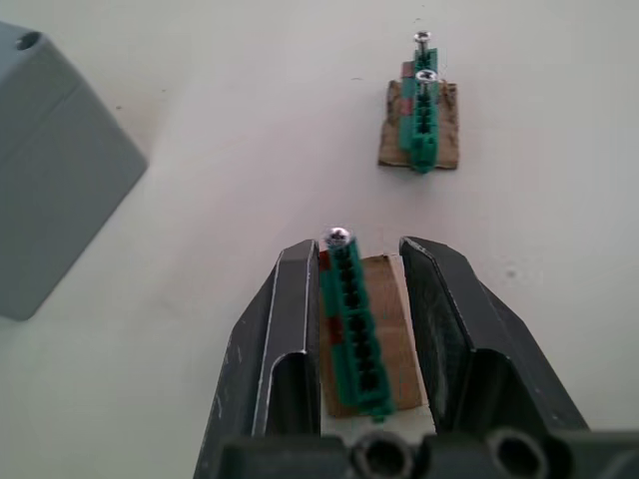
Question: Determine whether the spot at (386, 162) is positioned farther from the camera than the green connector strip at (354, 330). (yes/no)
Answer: yes

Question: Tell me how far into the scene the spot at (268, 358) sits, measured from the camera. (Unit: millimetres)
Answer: 60 mm from the camera.

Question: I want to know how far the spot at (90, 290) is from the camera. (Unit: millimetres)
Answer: Close to 129 mm.

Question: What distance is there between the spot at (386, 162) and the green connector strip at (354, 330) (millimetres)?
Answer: Best guess: 67 mm.

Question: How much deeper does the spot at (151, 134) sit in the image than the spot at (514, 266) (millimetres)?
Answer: Estimated 47 mm.

